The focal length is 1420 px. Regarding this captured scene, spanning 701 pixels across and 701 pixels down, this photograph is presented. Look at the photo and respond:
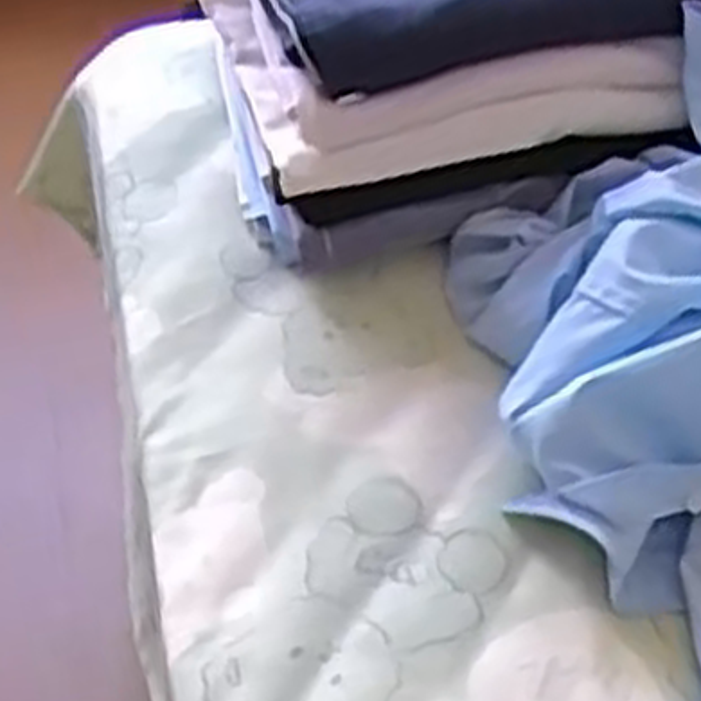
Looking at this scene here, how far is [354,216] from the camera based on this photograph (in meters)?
0.81

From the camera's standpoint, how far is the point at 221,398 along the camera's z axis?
75.0 centimetres

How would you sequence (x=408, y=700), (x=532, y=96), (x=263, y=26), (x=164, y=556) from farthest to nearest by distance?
(x=263, y=26) → (x=532, y=96) → (x=164, y=556) → (x=408, y=700)

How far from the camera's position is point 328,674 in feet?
2.06

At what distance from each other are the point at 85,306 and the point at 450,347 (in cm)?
87.0

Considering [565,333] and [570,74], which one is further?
[570,74]

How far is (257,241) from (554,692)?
33.8 cm

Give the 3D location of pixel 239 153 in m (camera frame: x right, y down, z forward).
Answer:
(-0.066, -0.119, 0.873)

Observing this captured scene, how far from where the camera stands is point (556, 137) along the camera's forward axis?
80.3 centimetres

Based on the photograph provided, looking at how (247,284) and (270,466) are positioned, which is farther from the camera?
(247,284)

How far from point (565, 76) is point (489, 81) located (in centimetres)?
4.4

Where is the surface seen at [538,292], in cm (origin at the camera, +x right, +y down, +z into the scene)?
(10.0, -3.1, 75.2)

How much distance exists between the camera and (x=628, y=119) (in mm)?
802

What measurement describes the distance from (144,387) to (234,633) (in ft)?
0.53

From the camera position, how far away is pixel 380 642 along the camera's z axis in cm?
64.3

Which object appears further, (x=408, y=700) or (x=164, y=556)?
(x=164, y=556)

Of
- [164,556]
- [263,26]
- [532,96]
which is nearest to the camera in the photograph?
[164,556]

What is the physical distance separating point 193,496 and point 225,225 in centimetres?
20.2

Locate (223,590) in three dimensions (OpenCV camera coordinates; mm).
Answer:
(-59, 112, 669)

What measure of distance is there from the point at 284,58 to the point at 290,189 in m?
0.08

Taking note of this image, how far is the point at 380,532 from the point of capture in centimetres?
68.7

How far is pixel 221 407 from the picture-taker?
746 mm

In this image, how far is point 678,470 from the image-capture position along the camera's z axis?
0.64 meters
